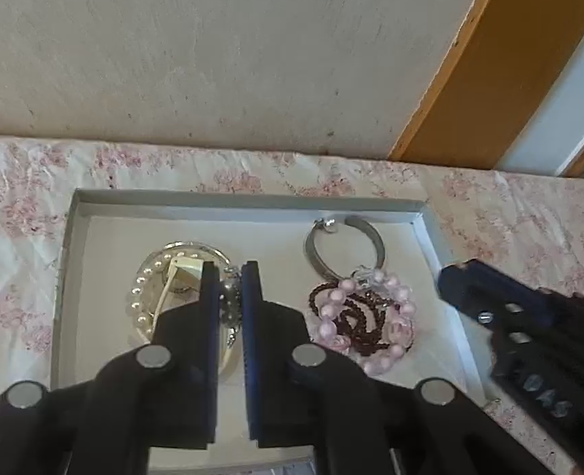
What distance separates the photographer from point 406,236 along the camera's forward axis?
37.2 cm

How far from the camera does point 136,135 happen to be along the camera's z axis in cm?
35.7

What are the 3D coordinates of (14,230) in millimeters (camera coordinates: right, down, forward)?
(-201, 1, 257)

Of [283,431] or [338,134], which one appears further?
[338,134]

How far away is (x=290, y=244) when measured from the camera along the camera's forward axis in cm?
32.9

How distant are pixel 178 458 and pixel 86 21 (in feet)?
1.003

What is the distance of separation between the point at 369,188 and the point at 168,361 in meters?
0.341

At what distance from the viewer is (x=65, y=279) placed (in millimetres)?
238

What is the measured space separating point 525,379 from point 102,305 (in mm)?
242

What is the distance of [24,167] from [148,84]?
127 millimetres

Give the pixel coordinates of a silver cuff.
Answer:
[359,225]

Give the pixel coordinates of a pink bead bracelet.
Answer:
(361, 321)

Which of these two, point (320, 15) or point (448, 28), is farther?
point (448, 28)

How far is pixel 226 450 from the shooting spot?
230 mm

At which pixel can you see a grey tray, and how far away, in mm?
(73, 267), 254 mm

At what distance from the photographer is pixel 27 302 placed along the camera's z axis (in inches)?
9.22

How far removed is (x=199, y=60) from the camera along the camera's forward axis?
0.307 metres

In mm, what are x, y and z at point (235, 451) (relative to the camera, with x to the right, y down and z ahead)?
(-30, 133, 231)

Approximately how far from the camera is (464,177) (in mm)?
459

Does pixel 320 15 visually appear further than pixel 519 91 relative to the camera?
No
